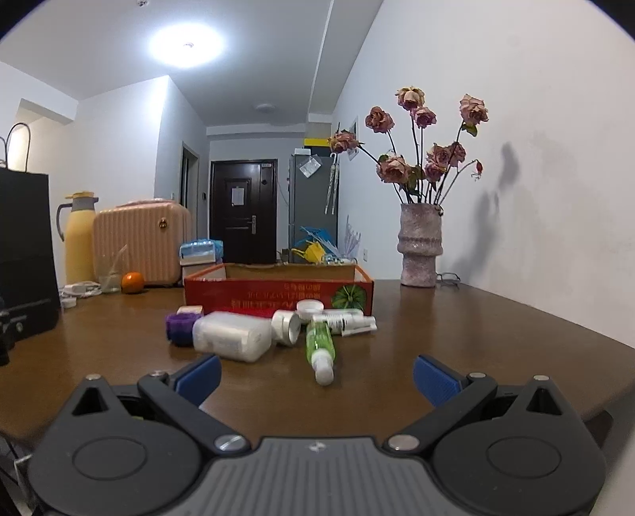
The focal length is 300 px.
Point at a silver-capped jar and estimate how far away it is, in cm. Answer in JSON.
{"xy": [286, 325], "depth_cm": 37.7}
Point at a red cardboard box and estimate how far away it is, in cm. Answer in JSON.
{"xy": [277, 291], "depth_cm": 48.9}
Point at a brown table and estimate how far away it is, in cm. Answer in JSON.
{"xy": [456, 325], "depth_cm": 47.4}
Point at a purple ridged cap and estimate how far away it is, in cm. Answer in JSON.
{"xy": [181, 325], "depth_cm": 36.0}
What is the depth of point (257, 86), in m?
2.986
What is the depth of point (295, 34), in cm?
191.8
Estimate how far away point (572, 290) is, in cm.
45.7
